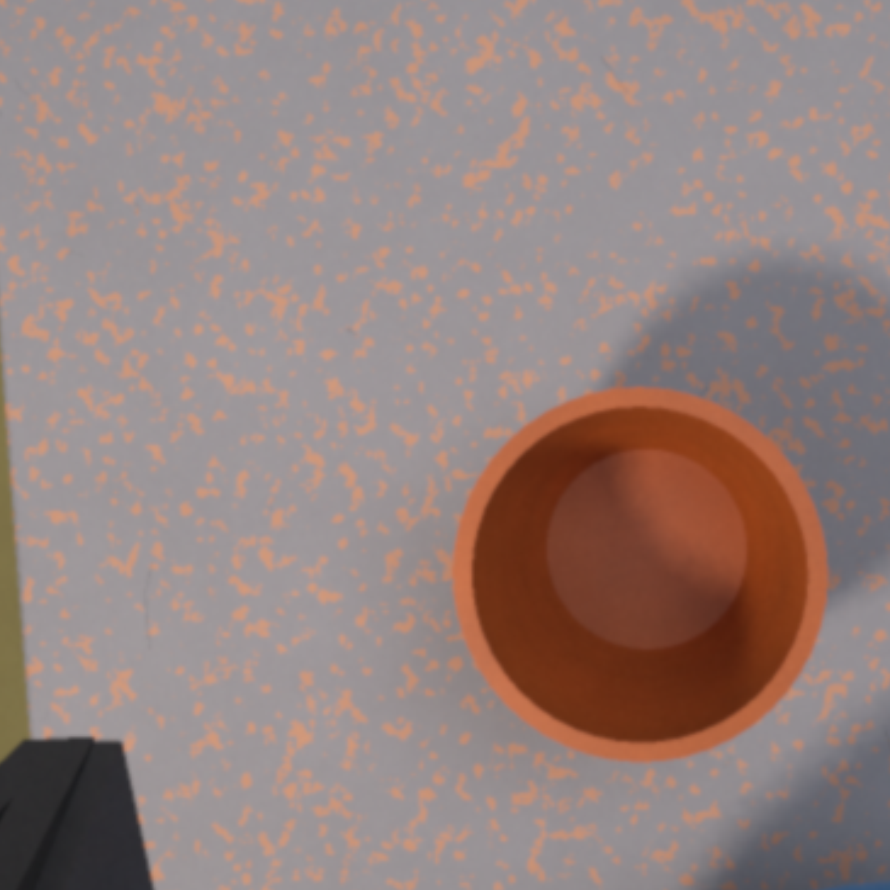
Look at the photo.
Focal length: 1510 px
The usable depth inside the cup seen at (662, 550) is 7.9 cm.
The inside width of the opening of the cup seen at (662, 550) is 7.9 cm.
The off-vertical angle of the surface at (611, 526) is 90°.
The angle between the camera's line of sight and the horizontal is 81°.
